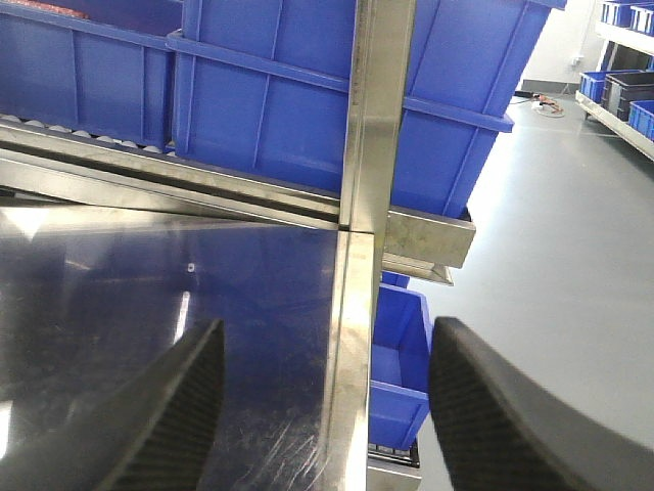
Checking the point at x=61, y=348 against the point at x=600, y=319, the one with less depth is the point at x=61, y=348.
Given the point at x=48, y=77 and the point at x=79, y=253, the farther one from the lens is the point at x=48, y=77.
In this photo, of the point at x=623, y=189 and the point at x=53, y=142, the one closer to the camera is the point at x=53, y=142.
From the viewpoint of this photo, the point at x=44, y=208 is 26.2 inches away.
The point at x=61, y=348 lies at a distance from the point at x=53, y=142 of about 14.4 inches.
